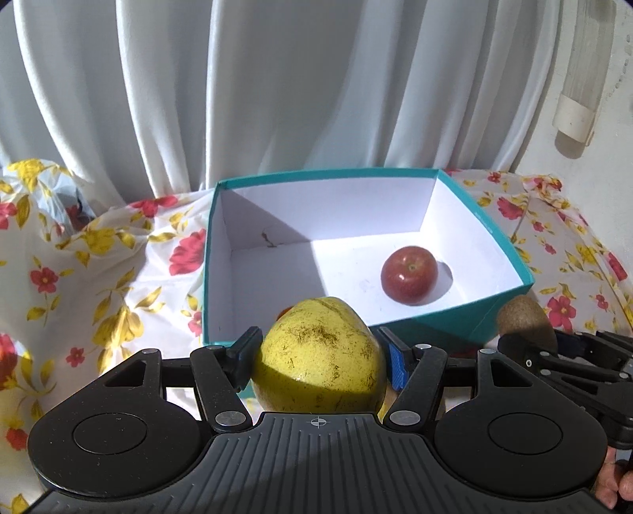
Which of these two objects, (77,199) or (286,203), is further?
(77,199)

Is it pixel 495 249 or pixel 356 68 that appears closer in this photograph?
pixel 495 249

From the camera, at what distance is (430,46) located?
382 mm

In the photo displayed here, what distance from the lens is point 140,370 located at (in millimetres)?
80

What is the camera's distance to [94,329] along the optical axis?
28.4 centimetres

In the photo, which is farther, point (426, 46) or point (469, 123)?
point (469, 123)

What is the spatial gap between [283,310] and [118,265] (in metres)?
0.260

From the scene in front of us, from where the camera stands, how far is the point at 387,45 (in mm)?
378

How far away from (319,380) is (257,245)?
31.1cm

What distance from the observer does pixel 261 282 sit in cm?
35.2

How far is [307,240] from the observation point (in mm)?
402

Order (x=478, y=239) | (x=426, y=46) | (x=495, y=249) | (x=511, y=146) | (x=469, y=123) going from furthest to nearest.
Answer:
(x=511, y=146) > (x=469, y=123) > (x=426, y=46) > (x=478, y=239) > (x=495, y=249)

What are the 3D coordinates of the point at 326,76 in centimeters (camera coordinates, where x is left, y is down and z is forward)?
(-1.5, -29.5, 40.9)

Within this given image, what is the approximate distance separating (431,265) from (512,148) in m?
0.536

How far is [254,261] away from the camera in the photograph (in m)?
0.376

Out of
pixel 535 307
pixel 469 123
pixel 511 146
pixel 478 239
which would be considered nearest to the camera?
pixel 535 307

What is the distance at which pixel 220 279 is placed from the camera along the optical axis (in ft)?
0.906

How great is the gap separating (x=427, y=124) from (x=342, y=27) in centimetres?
25.0

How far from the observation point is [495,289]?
281 mm

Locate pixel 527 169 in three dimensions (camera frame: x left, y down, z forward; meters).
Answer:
(-0.552, -0.239, 0.602)

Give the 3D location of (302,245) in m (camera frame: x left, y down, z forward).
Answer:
(0.020, -0.021, 0.400)

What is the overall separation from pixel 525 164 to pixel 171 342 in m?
0.848

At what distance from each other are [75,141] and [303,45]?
38.3cm
